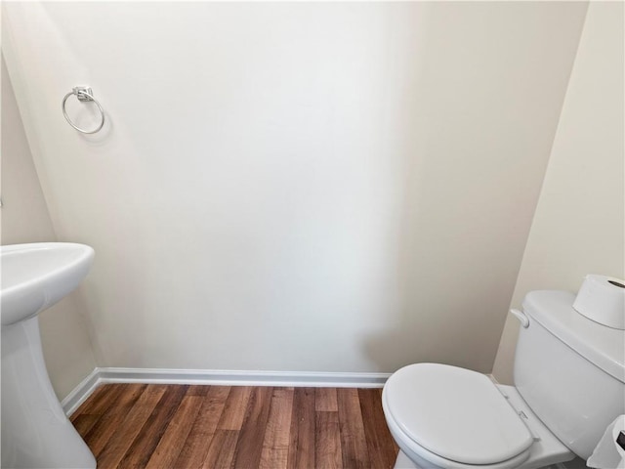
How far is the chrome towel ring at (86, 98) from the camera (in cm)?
107.1
